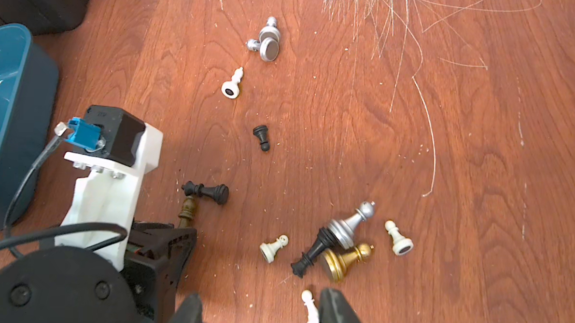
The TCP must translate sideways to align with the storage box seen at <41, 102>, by 0.276 m to the left.
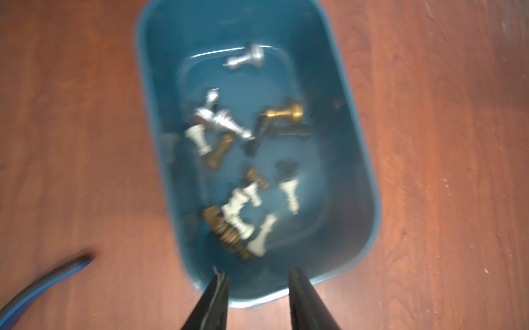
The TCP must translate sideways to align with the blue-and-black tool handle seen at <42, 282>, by 0.193 m to the left.
